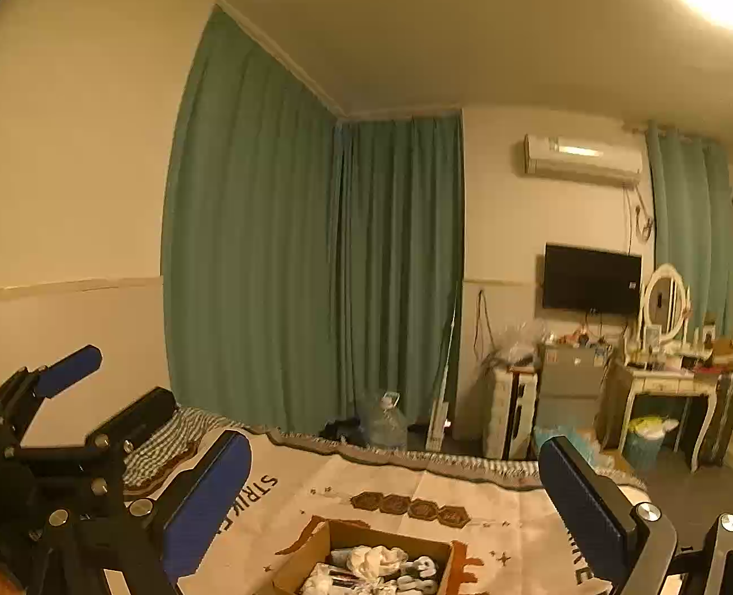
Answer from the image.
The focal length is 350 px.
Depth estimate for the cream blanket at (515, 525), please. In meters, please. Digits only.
0.54
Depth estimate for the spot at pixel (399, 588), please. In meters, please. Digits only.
0.37
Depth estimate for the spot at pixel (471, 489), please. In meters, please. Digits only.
0.68
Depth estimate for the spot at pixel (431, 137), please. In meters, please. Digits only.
2.34
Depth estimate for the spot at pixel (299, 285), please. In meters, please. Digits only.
2.06
